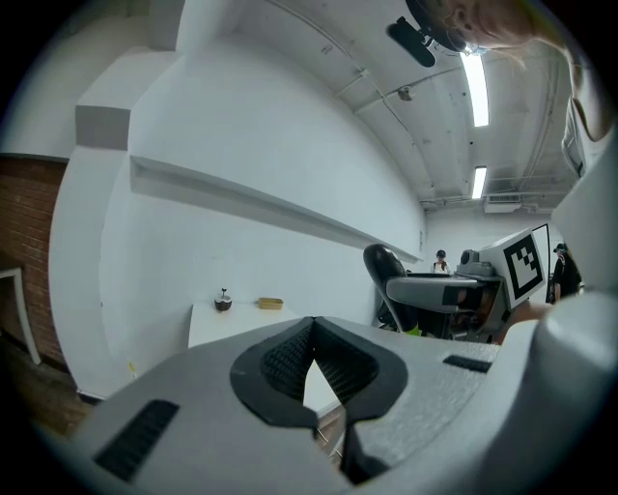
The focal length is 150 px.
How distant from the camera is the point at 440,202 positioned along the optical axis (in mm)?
3352

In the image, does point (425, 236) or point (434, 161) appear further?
point (425, 236)

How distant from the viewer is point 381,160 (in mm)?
2036

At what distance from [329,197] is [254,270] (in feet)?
2.829

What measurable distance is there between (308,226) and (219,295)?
0.880m

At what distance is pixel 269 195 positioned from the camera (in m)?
0.921

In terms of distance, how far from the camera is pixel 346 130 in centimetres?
145.7

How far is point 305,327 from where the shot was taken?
0.317 ft

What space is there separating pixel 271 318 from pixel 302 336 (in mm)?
842

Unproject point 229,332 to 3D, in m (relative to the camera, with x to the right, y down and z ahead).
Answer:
(-0.368, 0.392, 0.554)

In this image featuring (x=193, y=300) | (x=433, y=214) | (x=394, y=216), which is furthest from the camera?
(x=433, y=214)

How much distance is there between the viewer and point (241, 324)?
65.8cm

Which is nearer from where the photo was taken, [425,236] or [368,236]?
[368,236]

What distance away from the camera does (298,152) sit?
103.3 cm

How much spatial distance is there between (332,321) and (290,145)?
122.1 cm

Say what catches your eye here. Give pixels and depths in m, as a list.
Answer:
- white table (241, 325): 0.645 m

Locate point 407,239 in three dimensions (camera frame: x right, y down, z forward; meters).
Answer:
(2.046, -0.137, 2.730)

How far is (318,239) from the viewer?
1.353 m
